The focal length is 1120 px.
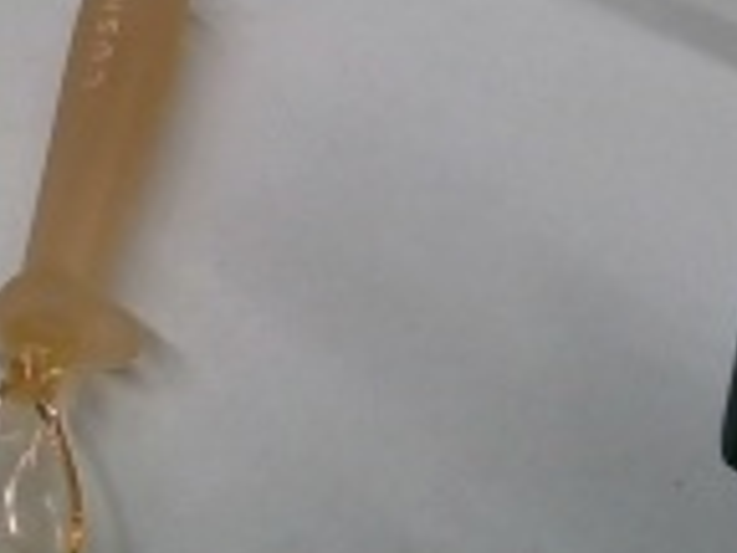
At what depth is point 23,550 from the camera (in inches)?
5.44

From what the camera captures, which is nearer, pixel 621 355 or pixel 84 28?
pixel 621 355

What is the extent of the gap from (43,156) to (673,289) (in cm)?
9.7

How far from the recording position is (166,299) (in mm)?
162

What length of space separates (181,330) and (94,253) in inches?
0.70

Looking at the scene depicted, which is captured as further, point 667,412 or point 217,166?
point 217,166

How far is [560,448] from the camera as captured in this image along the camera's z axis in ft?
0.489

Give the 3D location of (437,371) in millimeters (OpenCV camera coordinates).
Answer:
(8, 12, 155)

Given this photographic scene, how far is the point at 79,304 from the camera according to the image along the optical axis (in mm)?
153

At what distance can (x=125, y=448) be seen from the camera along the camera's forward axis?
149 millimetres

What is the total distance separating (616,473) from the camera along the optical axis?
14.7 cm

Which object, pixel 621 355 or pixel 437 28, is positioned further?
pixel 437 28

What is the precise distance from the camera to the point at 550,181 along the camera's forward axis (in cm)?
17.4

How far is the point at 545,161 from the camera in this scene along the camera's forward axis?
17.6 centimetres

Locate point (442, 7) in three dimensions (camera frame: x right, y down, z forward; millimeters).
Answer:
(12, -47, 196)

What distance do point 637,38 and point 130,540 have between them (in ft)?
0.376

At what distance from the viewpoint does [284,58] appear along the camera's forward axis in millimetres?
189

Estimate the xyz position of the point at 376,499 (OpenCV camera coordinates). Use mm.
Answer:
(0, 28, 145)

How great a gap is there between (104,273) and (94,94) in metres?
0.030

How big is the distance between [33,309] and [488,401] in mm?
62
